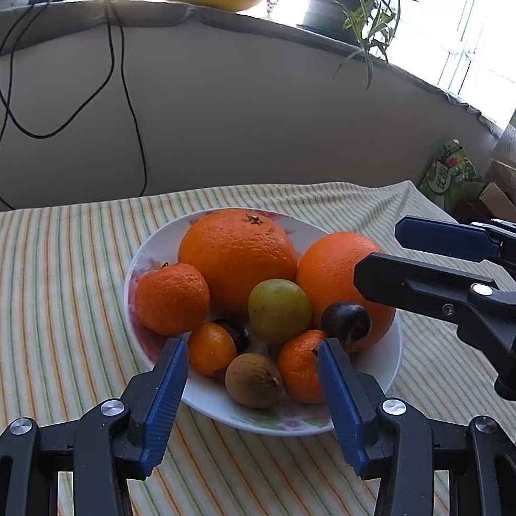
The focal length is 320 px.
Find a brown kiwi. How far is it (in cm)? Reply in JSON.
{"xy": [254, 380], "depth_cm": 13.9}
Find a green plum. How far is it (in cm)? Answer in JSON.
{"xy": [279, 310], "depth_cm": 15.7}
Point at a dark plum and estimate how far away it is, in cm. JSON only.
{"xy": [344, 322], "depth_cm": 14.1}
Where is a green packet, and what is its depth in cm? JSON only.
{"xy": [448, 173], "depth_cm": 74.2}
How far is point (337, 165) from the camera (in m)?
0.653
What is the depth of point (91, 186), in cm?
44.7
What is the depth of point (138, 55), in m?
0.348
